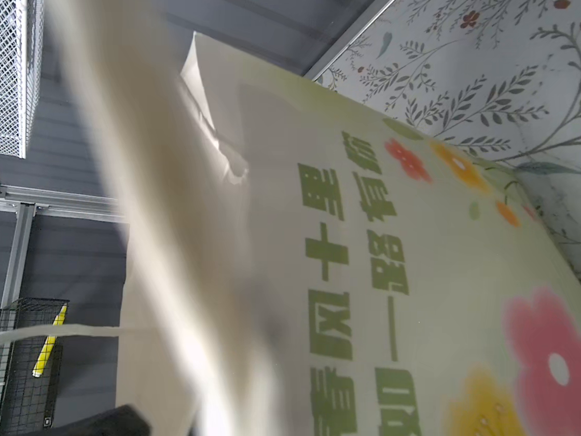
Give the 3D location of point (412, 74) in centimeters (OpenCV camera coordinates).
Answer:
(12.2, -13.9, 37.1)

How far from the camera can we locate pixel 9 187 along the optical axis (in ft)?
2.341

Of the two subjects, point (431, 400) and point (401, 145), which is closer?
point (431, 400)

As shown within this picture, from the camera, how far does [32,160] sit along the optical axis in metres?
0.637

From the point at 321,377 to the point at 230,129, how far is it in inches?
3.20

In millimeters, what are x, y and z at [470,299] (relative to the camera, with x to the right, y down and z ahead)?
(74, 31, 166)

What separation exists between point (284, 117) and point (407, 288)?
0.263ft

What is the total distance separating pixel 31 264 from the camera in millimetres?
731

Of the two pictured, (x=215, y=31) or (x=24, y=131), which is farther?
(x=215, y=31)

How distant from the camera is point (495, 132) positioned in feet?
1.012

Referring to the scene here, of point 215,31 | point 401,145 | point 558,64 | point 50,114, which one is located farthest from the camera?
point 50,114

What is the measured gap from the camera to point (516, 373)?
164 millimetres

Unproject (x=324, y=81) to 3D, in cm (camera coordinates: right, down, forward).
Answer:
(4.4, -17.6, 47.7)

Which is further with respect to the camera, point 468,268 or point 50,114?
point 50,114

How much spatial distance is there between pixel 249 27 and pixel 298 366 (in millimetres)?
441

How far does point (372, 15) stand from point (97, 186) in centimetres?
69.5

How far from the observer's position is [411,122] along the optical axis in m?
0.369

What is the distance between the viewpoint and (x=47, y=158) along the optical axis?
2.102 ft

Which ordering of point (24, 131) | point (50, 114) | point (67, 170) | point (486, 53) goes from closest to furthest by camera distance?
point (486, 53) → point (24, 131) → point (50, 114) → point (67, 170)

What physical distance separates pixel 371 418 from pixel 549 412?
0.089 metres

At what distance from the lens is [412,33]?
14.72 inches

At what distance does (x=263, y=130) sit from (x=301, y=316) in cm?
6.5

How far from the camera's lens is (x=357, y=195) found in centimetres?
15.0
